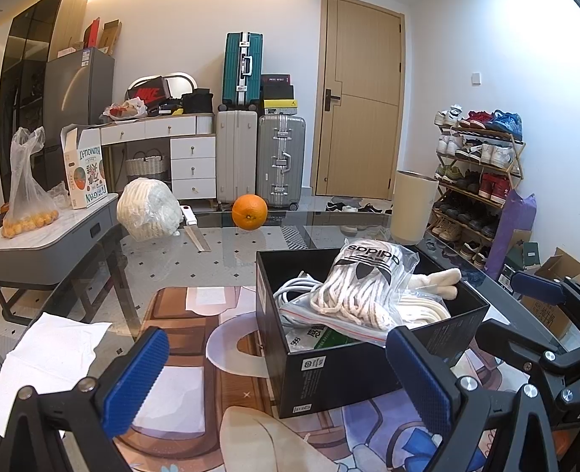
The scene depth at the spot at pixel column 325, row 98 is 7 feet.
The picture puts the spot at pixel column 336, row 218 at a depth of 2 feet.
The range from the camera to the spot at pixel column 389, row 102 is 7 feet.
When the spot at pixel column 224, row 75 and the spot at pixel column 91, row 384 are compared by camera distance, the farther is the spot at pixel column 224, row 75.
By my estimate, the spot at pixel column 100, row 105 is 5 feet from the camera.
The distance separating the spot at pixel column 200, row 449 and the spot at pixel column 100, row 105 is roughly 8 feet.
